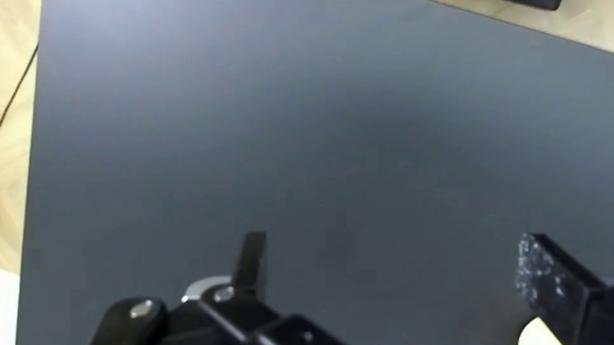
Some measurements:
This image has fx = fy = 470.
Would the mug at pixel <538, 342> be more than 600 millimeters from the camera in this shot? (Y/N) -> N.
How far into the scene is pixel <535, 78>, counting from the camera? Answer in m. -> The camera is 0.456 meters from pixel <535, 78>.
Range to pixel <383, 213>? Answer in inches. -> Looks like 20.0 inches.
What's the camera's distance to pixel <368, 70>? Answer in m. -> I'd say 0.474 meters.
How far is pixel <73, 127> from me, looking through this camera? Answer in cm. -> That's 53.0 centimeters.
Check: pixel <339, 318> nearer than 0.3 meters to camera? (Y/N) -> N.
